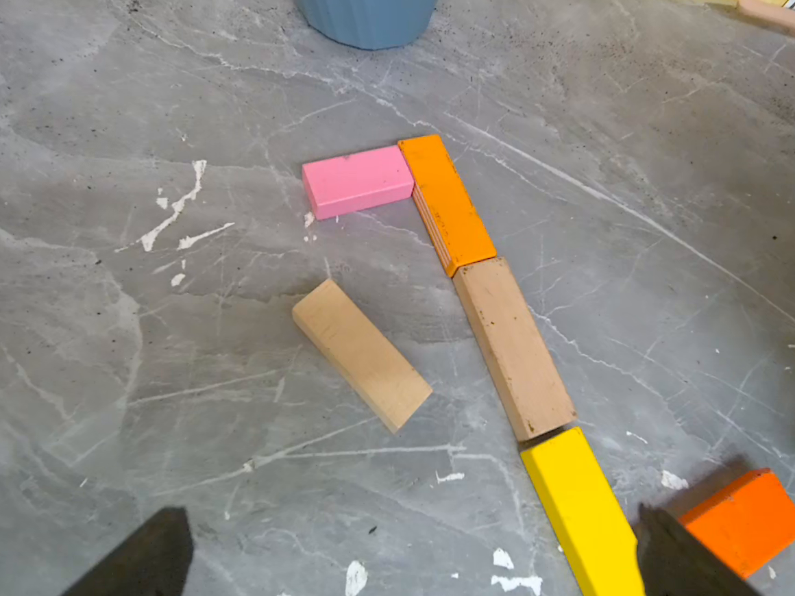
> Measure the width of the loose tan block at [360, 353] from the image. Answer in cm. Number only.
2.6
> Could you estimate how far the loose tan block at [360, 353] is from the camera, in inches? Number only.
8.7
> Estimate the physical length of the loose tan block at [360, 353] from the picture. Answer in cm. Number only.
7.5
